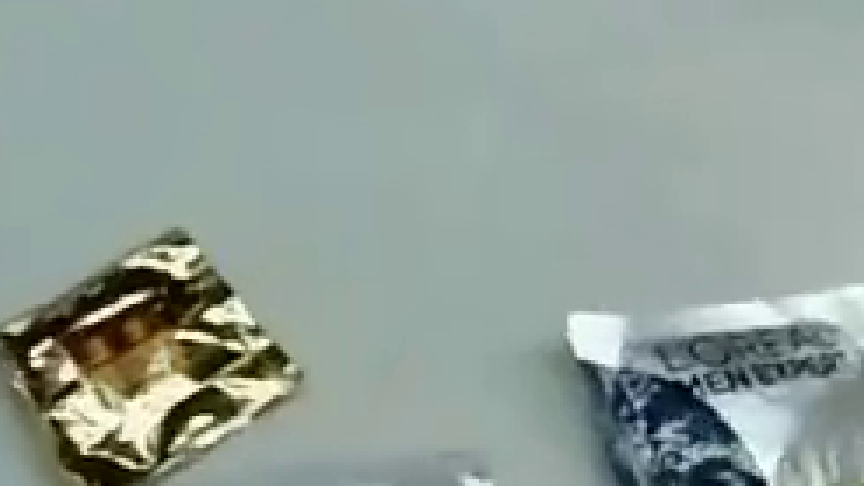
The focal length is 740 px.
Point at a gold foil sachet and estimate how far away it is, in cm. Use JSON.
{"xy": [141, 365], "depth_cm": 17.5}
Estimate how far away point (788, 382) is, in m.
0.174
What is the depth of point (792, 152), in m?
0.235
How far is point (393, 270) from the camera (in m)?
0.194
